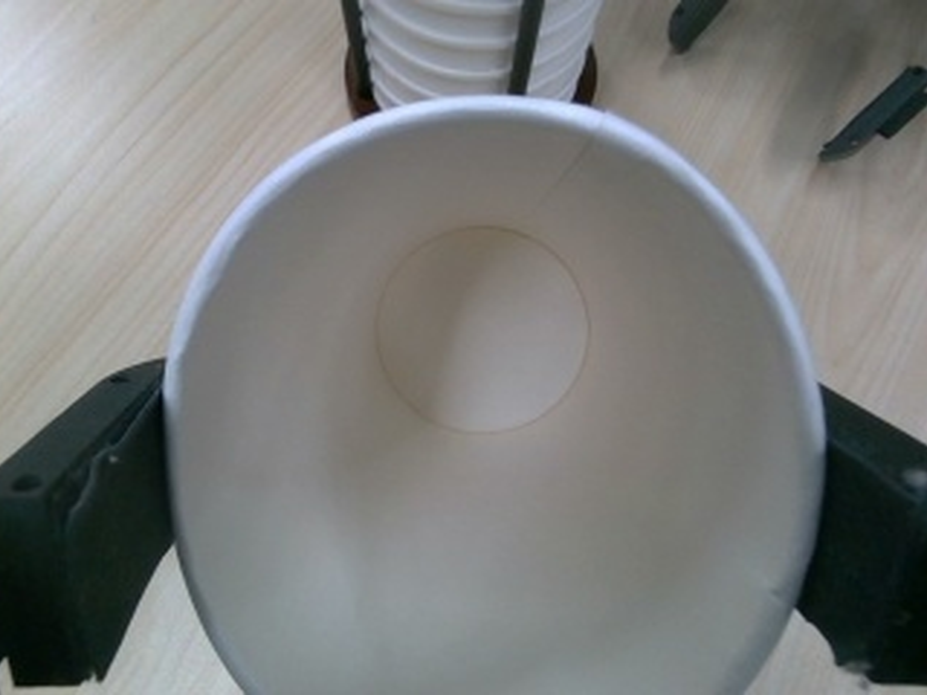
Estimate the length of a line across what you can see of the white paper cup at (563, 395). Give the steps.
Real size ≈ 7.7 cm
Edge pixels: (166, 395), (818, 395)
Size in pixels = 818 − 166 = 652 px
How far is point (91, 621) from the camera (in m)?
0.066
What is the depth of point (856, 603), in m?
0.068
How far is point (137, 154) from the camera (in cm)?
26.8
